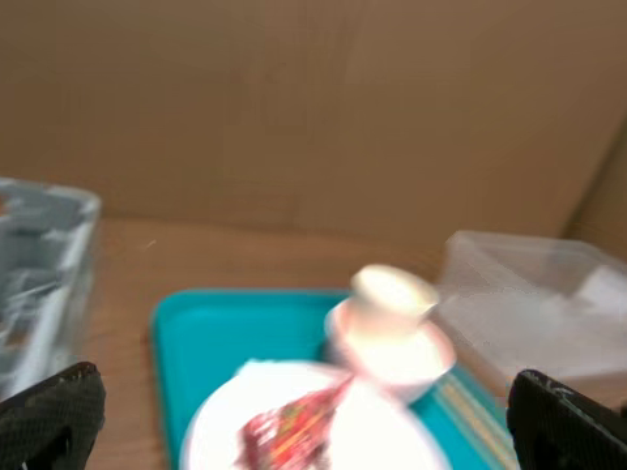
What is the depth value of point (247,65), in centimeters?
55.9 centimeters.
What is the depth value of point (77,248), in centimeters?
29.8 centimeters.
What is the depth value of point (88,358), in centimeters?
34.4 centimeters.
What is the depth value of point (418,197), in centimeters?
77.8 centimeters.
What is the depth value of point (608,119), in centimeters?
86.9 centimeters.
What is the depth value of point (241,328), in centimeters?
43.4 centimeters.
